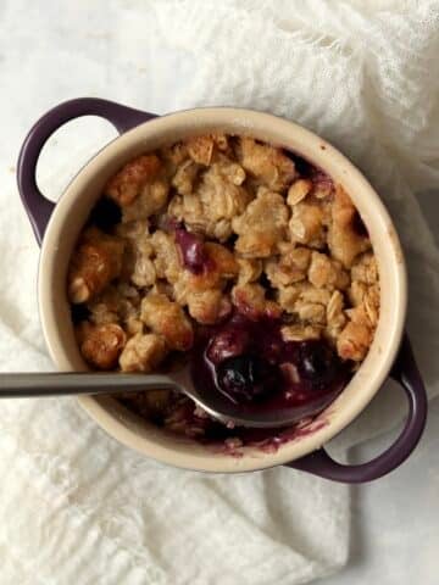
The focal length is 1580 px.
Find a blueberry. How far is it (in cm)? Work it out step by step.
Position in the image: (248, 378)
Edges: (217, 375), (278, 379)
Span in the image = √((278 − 217)² + (379 − 375)²) = 61 px
True span ≈ 1.6 cm
Distance = focal length × true span / span in the image = 1580 × 1.6 / 61 = 41.4 cm
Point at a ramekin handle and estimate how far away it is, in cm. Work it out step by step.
Position in the image: (45, 132)
Edges: (21, 198), (106, 100)
Span in the image = √((106 − 21)² + (198 − 100)²) = 130 px
True span ≈ 3.5 cm
Distance = focal length × true span / span in the image = 1580 × 3.5 / 130 = 42.5 cm
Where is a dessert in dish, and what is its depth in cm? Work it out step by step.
Position in the image: (226, 279)
Edges: (72, 260), (377, 296)
Span in the image = √((377 − 72)² + (296 − 260)²) = 307 px
True span ≈ 8.5 cm
Distance = focal length × true span / span in the image = 1580 × 8.5 / 307 = 43.7 cm
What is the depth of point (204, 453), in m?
0.43
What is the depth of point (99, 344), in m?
0.43
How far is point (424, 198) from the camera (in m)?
0.48
